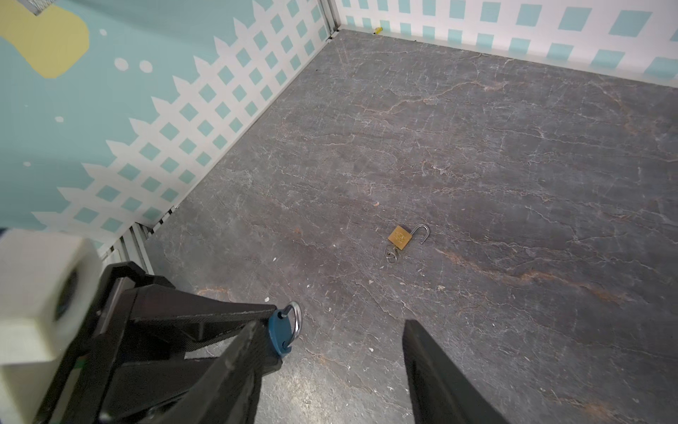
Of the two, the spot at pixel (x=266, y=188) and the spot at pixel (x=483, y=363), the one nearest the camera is the spot at pixel (x=483, y=363).
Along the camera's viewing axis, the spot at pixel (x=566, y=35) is 14.6 inches out.
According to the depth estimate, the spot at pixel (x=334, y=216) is 15.6 inches from the camera.
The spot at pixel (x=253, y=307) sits 6.0 inches from the camera.
